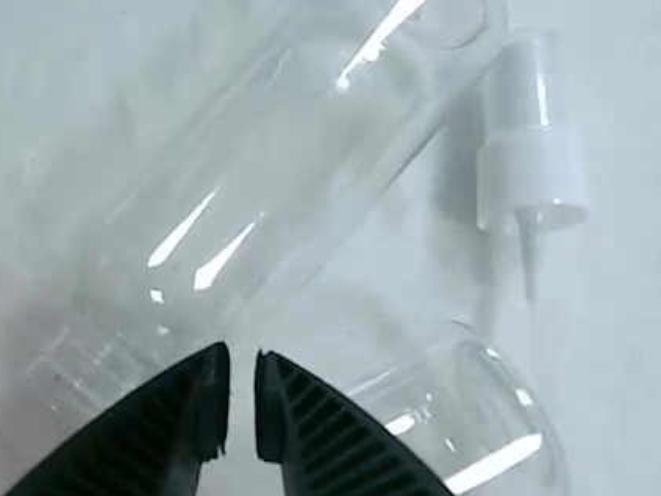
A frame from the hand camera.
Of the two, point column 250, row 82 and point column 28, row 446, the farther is point column 250, row 82.
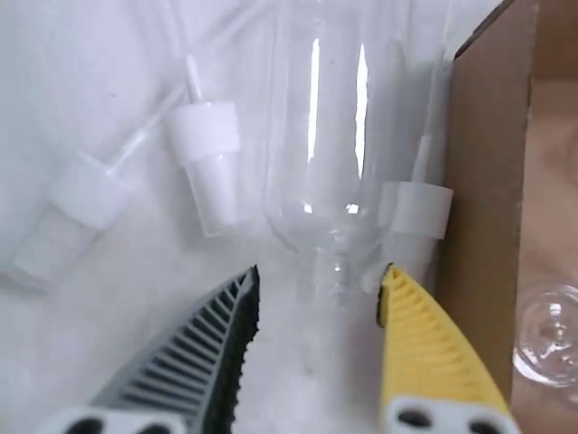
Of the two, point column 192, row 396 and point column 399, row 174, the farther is point column 399, row 174.
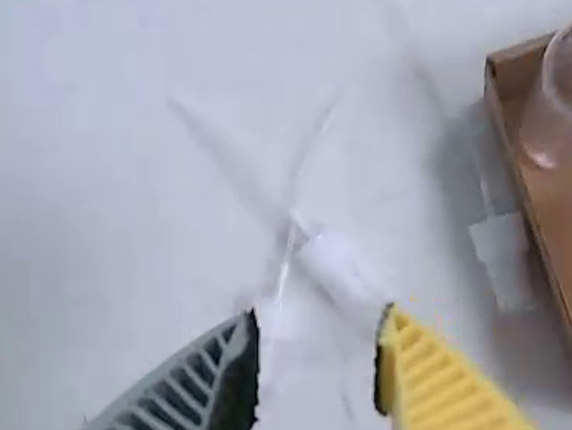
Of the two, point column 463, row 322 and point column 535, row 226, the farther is point column 463, row 322.
